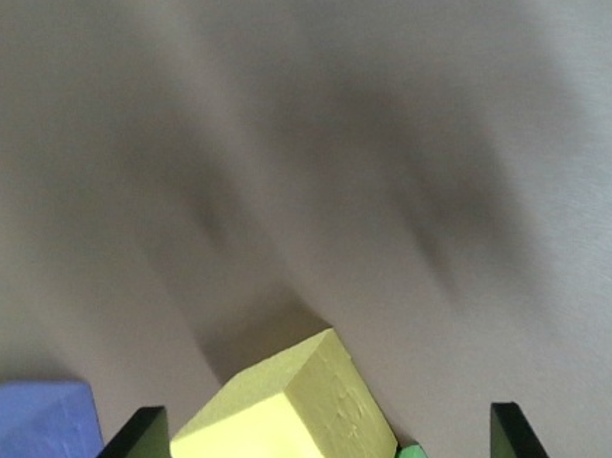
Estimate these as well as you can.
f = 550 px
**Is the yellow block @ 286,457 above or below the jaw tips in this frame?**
below

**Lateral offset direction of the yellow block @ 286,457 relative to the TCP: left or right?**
left

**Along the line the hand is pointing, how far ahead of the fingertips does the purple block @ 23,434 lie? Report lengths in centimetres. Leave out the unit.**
7.9

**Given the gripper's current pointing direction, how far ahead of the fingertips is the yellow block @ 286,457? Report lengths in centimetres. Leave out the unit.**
3.1

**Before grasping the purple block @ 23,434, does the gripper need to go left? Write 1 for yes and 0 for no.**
1

